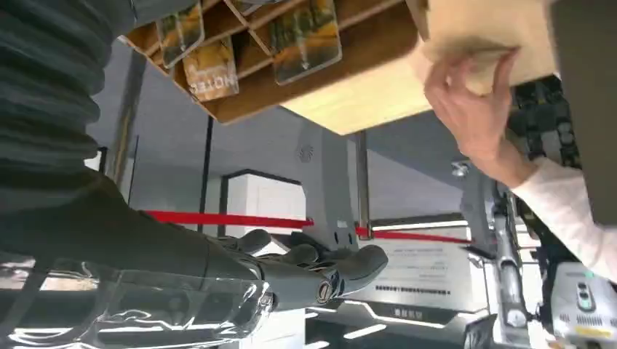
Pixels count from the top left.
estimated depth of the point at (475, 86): 47.4 centimeters
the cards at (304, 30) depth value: 19.6 centimeters
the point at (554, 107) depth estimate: 173.4 centimeters
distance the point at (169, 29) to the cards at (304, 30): 9.8 centimeters
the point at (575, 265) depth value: 145.0 centimeters
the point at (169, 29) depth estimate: 21.8 centimeters
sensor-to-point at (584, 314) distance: 139.5 centimeters
